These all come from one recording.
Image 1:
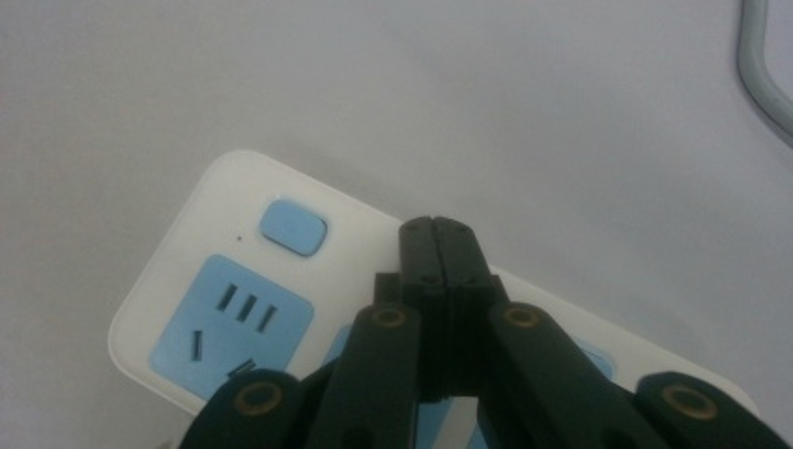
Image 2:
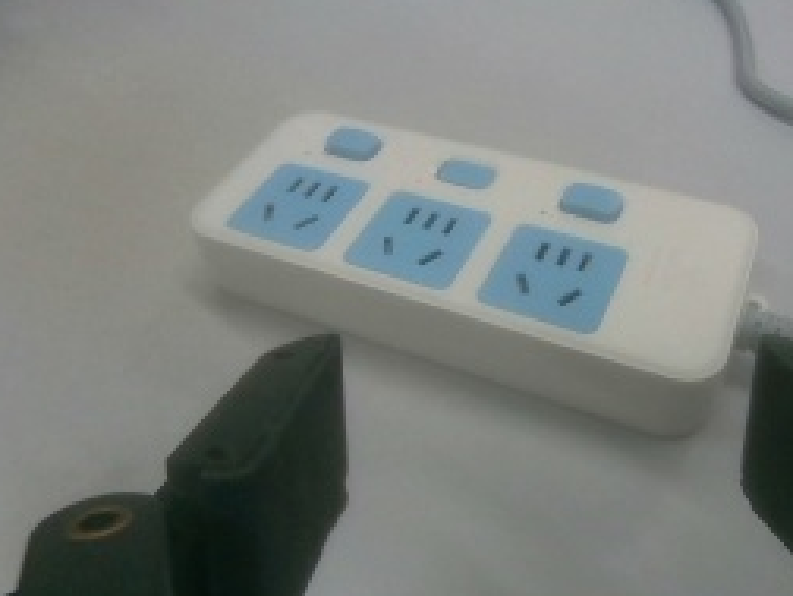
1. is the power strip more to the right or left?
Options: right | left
right
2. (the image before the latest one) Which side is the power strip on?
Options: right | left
left
